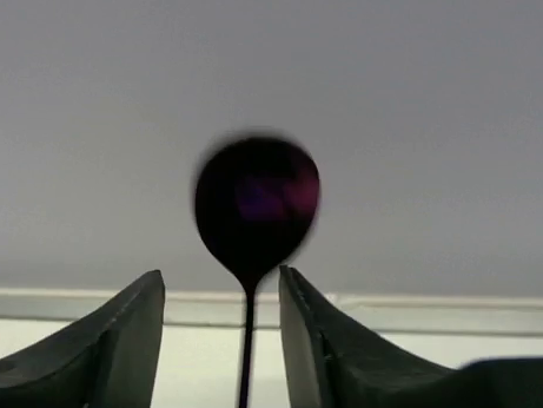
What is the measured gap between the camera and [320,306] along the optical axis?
4.27 inches

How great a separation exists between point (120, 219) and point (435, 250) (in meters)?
0.234

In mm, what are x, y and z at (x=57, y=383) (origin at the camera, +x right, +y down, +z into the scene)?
(-30, 25, 62)

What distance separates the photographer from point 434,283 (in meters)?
0.368

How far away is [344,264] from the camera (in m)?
0.362

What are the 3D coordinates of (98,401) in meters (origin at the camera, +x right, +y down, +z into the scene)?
(-0.031, 0.035, 0.079)

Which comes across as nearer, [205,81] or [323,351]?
[323,351]

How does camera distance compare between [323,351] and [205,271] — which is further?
[205,271]

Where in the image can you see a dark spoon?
[256, 205]

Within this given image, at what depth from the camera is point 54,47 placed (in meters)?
0.257

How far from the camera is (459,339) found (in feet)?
1.155

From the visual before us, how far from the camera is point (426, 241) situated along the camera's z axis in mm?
336

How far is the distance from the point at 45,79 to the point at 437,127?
9.18 inches

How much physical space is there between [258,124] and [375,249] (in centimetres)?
13.2

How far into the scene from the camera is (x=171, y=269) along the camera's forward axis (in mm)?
390

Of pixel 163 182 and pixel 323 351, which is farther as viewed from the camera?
pixel 163 182

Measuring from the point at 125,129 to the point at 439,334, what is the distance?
27.5cm

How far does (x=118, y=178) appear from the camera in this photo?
1.049 ft
